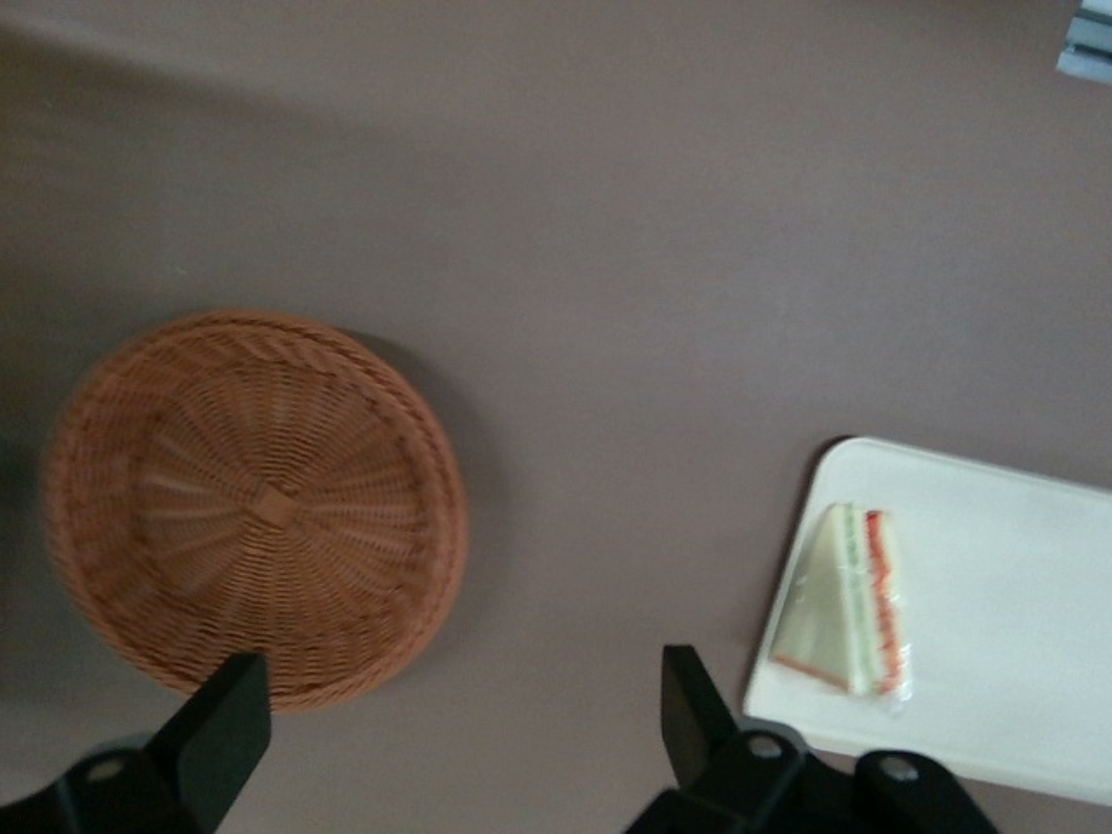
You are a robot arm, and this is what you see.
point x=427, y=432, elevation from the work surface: 60 mm
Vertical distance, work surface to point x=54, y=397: 0 mm
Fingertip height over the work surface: 360 mm
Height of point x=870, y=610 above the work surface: 58 mm
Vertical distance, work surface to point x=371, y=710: 0 mm
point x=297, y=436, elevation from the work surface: 17 mm
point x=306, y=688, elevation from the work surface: 49 mm
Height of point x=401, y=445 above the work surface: 18 mm
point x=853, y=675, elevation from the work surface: 92 mm
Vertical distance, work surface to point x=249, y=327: 61 mm
